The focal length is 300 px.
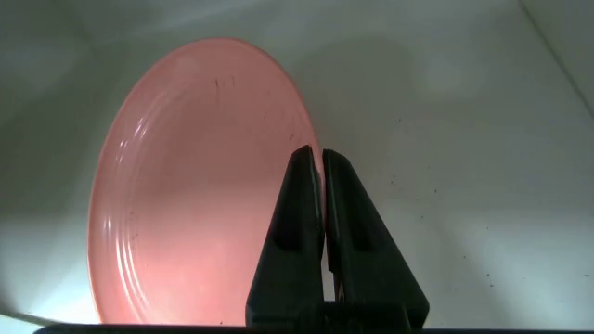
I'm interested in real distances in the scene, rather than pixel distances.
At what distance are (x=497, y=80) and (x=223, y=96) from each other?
0.19 m

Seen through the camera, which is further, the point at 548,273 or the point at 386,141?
the point at 386,141

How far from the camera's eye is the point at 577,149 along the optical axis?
163mm

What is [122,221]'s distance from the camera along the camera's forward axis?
18.1 centimetres

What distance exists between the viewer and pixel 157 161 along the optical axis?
0.18 meters

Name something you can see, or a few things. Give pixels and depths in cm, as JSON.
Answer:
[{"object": "plate", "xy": [186, 186], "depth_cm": 17.5}]

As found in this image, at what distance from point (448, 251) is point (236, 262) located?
0.353 feet

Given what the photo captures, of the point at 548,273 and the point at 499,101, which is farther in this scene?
the point at 499,101

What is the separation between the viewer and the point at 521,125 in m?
0.18

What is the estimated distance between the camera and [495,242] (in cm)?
14.8

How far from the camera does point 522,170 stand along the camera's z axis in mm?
167

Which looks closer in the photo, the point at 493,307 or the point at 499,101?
the point at 493,307

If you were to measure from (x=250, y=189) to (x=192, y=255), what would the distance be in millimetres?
50

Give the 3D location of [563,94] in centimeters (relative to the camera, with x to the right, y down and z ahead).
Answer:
(16.6, -4.5, 18.7)

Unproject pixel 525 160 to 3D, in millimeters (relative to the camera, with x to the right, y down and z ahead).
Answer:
(129, -3, 169)

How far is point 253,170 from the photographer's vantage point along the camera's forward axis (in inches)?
6.07

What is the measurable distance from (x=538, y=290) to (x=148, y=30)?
659 mm

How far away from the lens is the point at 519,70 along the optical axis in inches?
8.28
